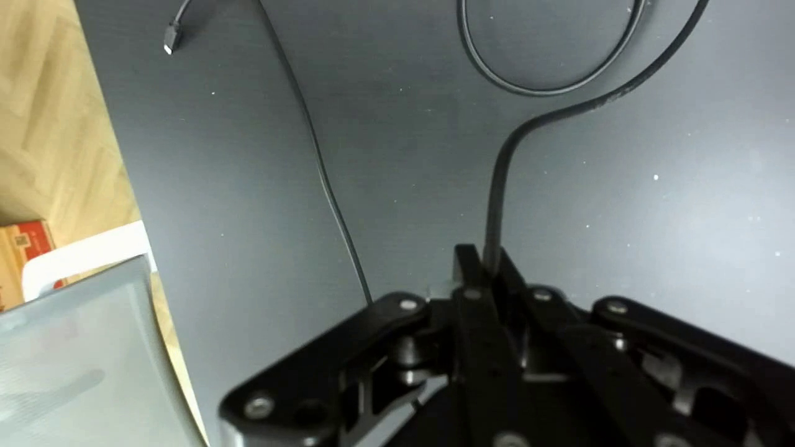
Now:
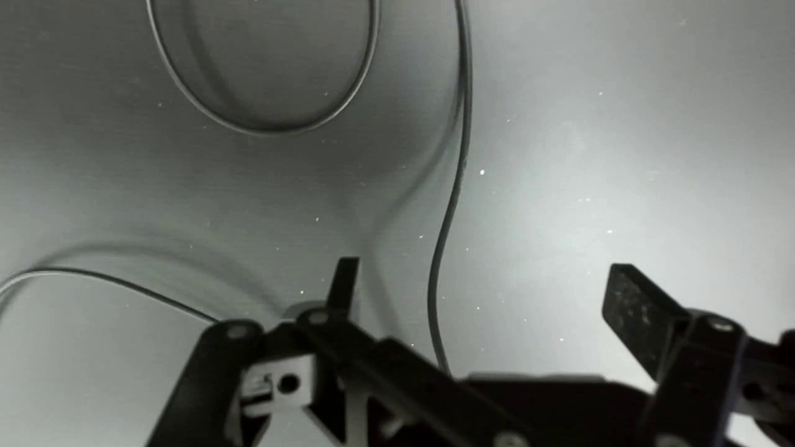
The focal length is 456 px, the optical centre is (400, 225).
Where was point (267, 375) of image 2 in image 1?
on the gripper
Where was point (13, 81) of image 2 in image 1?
[306, 59]
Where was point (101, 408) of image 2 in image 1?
[290, 318]
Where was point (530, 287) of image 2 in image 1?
[682, 292]
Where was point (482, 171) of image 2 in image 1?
[656, 176]
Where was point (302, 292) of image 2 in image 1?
hidden
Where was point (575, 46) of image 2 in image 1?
[769, 76]
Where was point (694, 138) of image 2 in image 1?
out of view
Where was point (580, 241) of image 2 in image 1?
[742, 258]
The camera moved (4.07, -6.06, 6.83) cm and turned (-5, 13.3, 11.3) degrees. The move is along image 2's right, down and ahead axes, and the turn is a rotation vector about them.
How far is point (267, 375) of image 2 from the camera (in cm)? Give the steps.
Match in image 1: it moves with the camera, so can't triangulate
Depth ~ 11.0 cm
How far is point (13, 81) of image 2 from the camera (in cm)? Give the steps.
Match in image 1: (306, 59)
Lens distortion: small
With the camera's turn undone = (306, 59) rotated by (5, -13.3, -11.3) degrees = (142, 31)
Parallax in x = 142 - 13 = 129 px
Pixels from centre = 142 - 400 = -258 px
Depth = (focal length * move right - pixels from centre * move ahead) / parallax = (456 * 4.07 - (-258) * 6.83) / 129 = (1855.92 - (-1762.14)) / 129 = 3618.06 / 129 = 28.0 cm
